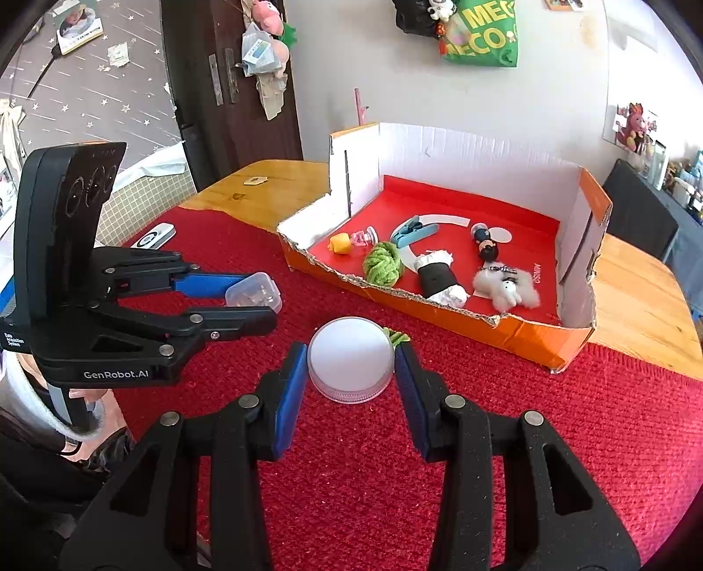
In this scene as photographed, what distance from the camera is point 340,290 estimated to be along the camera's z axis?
262mm

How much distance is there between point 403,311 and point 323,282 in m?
0.087

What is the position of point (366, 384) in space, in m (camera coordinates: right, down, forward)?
(0.008, 0.042, 0.109)

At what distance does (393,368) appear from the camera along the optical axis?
0.115 m

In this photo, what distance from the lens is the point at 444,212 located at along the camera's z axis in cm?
33.6

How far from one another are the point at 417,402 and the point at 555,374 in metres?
0.185

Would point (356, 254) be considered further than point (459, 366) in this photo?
Yes

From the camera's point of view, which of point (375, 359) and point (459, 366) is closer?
point (375, 359)

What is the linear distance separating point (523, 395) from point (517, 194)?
9.74 inches

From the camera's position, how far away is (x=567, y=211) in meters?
0.256

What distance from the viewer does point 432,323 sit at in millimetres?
221

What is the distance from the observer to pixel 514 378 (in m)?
0.178

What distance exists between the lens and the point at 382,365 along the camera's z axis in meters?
0.114

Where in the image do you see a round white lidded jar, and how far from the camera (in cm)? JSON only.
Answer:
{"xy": [350, 358], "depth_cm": 11.6}

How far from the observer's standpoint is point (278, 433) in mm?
70

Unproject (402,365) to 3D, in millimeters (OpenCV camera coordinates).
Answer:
(23, 33, 105)

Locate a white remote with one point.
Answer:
[154,236]

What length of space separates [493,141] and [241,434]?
1.170 feet

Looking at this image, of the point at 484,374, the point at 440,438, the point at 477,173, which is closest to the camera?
the point at 440,438
